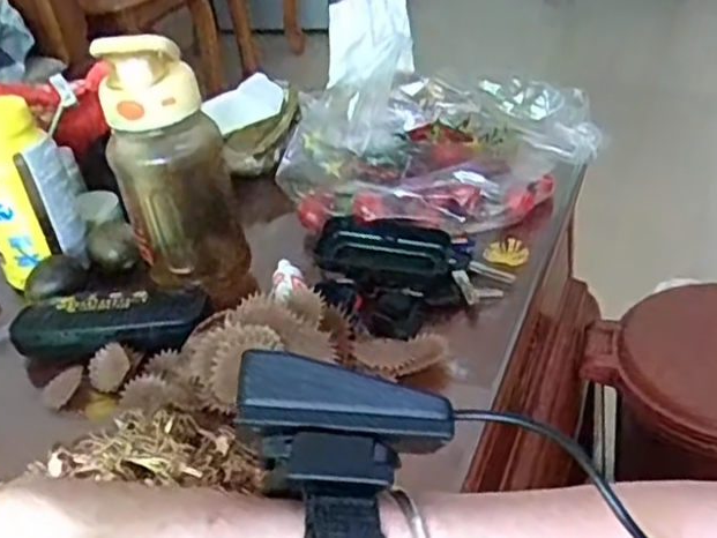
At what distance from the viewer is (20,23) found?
5.404 ft

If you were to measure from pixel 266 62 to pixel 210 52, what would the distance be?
0.261 m

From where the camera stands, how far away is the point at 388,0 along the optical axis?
2.600 ft

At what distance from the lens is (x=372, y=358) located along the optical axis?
0.561 m

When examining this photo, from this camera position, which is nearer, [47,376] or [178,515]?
[178,515]

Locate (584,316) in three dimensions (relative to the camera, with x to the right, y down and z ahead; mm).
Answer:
(268, 57, 935)

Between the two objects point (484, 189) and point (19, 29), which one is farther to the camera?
point (19, 29)

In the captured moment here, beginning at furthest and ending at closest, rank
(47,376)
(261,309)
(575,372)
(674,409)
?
(575,372) > (674,409) > (47,376) > (261,309)

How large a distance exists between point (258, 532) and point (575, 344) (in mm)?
704

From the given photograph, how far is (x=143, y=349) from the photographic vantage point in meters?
0.604

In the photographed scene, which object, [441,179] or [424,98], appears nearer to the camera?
[441,179]

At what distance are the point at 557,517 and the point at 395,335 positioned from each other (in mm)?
345

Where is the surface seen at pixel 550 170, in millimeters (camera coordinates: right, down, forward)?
(178, -92, 734)

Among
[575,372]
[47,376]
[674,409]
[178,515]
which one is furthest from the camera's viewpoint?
[575,372]

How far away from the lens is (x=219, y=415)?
1.651 ft

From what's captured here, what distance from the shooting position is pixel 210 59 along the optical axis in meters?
2.676

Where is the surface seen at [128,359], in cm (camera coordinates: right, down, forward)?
(-17.1, 6.8, 59.4)

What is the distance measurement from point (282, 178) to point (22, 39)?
3.865ft

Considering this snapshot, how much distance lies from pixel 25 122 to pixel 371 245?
11.88 inches

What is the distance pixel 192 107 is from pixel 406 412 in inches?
16.01

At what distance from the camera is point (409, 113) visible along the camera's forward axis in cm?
75.5

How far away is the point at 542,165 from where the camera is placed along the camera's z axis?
73.5cm

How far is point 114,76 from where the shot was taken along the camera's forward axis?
0.580m
